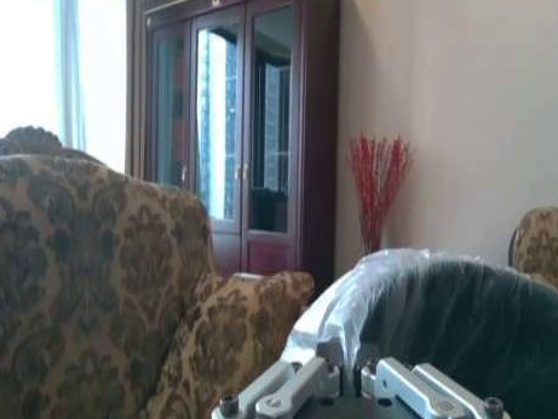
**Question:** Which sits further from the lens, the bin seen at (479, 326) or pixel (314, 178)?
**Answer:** Pixel (314, 178).

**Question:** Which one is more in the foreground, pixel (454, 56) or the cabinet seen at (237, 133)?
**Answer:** Pixel (454, 56).

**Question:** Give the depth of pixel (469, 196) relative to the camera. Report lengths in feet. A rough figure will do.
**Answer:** 7 feet.

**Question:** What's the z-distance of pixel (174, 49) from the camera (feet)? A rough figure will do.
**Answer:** 10 feet.

